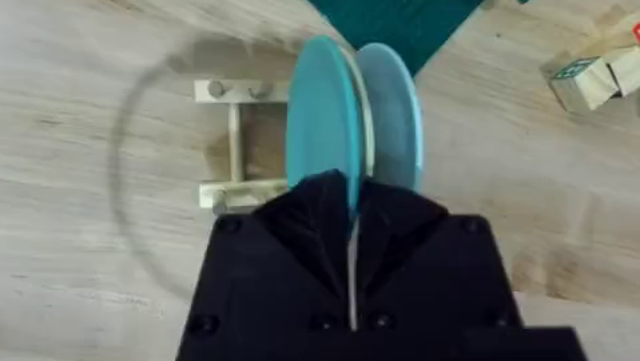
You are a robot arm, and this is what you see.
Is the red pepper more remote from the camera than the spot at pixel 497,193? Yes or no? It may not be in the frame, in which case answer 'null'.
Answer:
null
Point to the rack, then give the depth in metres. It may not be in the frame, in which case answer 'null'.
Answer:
235,145, 0.323 meters
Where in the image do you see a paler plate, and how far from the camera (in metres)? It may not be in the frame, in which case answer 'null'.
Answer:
397,118, 0.247 meters
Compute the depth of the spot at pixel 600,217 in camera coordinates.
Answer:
0.397 meters
